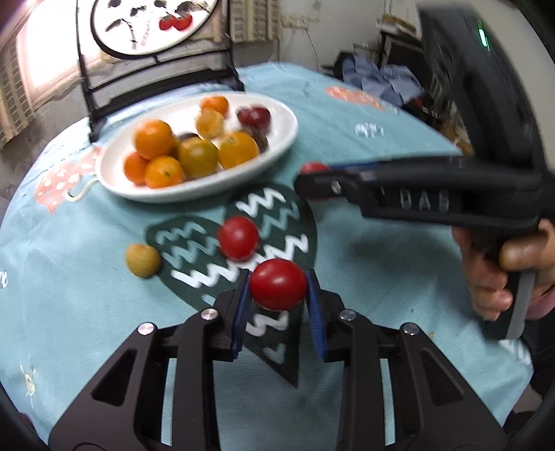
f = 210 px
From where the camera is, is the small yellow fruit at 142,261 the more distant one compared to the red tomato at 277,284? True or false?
True.

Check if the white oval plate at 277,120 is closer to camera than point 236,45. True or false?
True.

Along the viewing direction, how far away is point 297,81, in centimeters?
44.6 centimeters.

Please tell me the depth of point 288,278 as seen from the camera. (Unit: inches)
4.0 inches.

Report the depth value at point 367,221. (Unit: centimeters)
18.1 centimeters.

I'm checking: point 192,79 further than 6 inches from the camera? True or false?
True.

